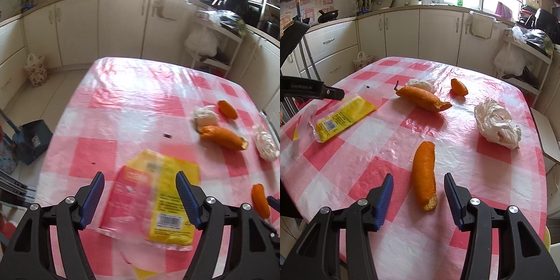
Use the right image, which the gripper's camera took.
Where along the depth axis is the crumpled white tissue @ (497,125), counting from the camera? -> The depth is 5.1 inches.
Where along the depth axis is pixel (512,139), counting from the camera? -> The depth is 5.5 inches.
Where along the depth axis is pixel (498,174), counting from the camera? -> The depth is 5.2 inches.
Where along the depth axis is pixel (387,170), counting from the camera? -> The depth is 5.3 inches.
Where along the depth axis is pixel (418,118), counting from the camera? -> The depth is 7.6 inches.
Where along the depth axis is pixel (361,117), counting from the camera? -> The depth is 7.5 inches.
